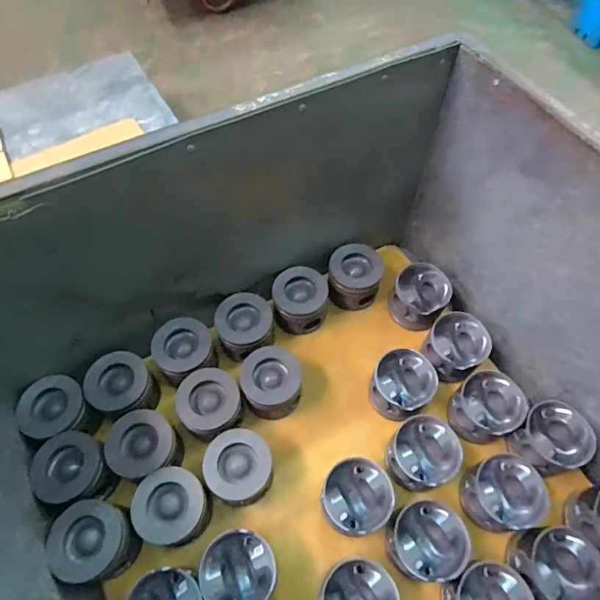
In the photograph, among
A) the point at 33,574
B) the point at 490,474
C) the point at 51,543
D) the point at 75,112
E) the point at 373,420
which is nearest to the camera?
the point at 33,574

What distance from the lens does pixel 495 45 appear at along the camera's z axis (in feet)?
5.663

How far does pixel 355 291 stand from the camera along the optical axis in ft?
2.461

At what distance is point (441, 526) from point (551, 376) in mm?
274

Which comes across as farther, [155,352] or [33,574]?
[155,352]

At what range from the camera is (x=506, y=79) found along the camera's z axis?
522 mm

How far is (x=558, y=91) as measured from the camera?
63.22 inches

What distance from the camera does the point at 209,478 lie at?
58.8 cm

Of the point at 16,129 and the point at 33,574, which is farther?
the point at 16,129

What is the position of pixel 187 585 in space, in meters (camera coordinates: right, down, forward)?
(-0.130, 0.329, 0.520)

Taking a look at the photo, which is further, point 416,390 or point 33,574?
point 416,390

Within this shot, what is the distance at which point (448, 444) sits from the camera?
60.6 centimetres

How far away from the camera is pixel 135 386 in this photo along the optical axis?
641 mm

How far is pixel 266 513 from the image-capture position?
61.8 centimetres

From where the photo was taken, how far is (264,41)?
1.962 metres

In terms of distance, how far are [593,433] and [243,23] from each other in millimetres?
2079

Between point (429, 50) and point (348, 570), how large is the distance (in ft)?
2.112

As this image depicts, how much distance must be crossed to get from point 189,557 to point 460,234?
0.612 meters

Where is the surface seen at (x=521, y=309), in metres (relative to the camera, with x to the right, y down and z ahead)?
(0.328, 0.015, 0.667)

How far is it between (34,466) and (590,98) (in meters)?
1.910

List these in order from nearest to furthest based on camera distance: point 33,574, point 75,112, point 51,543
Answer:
1. point 33,574
2. point 51,543
3. point 75,112

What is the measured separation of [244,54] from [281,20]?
28.9 centimetres

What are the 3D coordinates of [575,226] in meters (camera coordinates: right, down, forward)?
(0.319, -0.086, 0.523)
